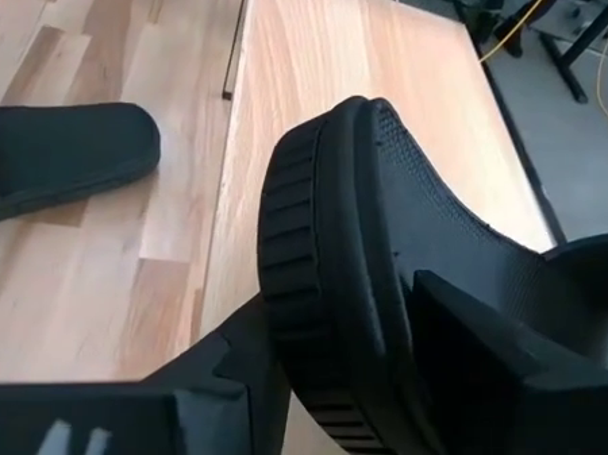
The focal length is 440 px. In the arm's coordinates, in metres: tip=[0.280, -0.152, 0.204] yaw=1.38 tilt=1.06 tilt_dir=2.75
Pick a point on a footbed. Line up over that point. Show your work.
Footbed: pixel (445, 230)
Where the gripper would land: (216, 453)
Offset right in the image: about 0.031 m
Offset up in the image: about 0.027 m
Image right, in the arm's axes = (cos(yaw), sin(yaw)) = (cos(1.38), sin(1.38)) = (0.190, 0.982)
Image up, in the arm's axes = (-sin(yaw), cos(yaw)) = (-0.982, 0.190)
Move = offset right * image right + offset up * image up = 0.031 * (0.190, 0.982) + 0.027 * (-0.982, 0.190) = (-0.021, 0.036) m
Goal = tip + move = (0.280, -0.152) + (-0.021, 0.036) = (0.259, -0.116) m
Distance to move = sqrt((-0.021)^2 + 0.036^2) = 0.042 m
Lined up already (within 0.02 m)? 0.042 >= 0.02, so no
